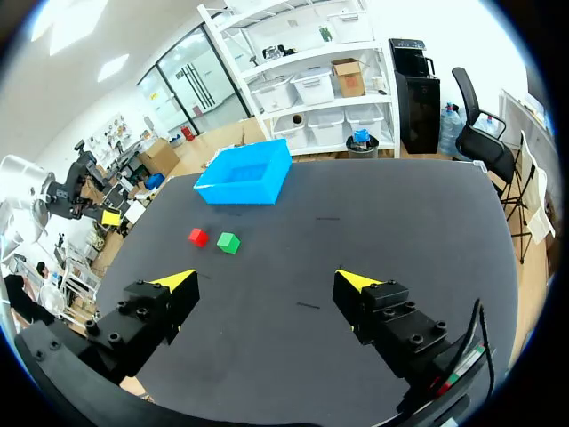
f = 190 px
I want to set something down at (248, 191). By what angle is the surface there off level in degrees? Around 88 deg.
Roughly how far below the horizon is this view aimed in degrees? Around 46 deg.
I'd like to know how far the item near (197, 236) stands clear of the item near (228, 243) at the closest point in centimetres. Around 6.4 centimetres.
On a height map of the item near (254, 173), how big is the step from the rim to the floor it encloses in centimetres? Around 6.9 centimetres.
